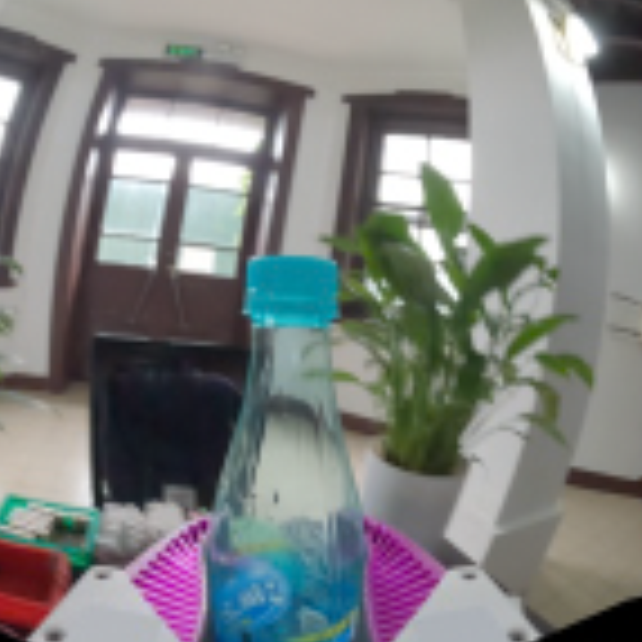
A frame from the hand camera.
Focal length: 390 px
[request] What distance is point (253, 195) from the camera at? Give it in feet.
[reply] 10.9ft.
[request] What distance is the dark double door at pixel (190, 240) from the camera at? Give it in feet.
[reply] 10.6ft.
[request] What distance is point (24, 258) from the camera at? Give it in feet.
[reply] 7.8ft.
[request] What distance is point (96, 554) from the camera at? Give it in feet.
[reply] 1.0ft.
[request] What distance is point (204, 181) from the camera at? Give it in feet.
[reply] 10.5ft.
